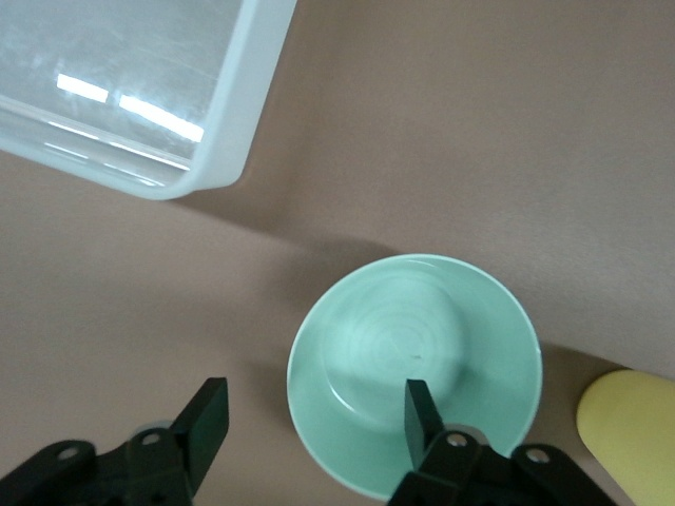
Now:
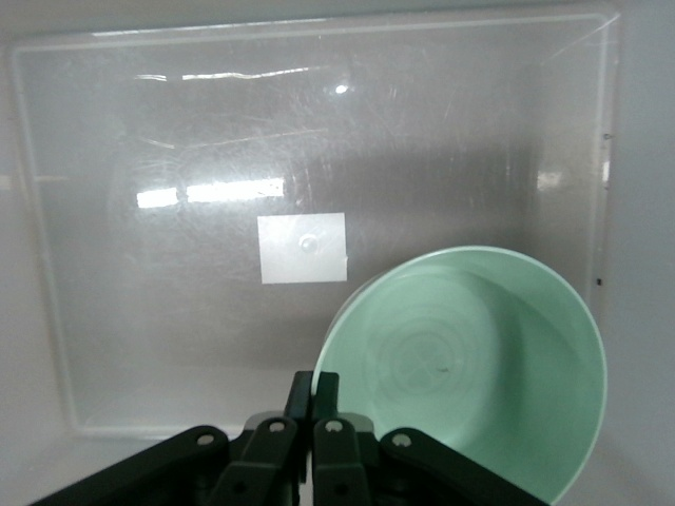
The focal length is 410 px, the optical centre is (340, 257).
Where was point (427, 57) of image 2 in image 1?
out of view
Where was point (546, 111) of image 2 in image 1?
out of view
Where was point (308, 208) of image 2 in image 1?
out of view
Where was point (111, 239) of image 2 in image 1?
out of view
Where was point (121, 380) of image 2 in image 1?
out of view
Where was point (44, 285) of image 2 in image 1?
out of view
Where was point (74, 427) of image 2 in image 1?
out of view
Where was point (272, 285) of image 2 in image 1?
out of view
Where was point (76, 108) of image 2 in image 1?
out of view
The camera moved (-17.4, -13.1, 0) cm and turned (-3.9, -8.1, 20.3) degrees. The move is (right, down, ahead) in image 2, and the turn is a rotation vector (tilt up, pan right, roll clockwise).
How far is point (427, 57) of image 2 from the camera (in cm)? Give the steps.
In image 1: out of view, so can't triangulate
Depth by eye ≈ 19.4 cm
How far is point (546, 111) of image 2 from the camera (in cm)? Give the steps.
In image 1: out of view, so can't triangulate
Depth by eye ≈ 19.6 cm
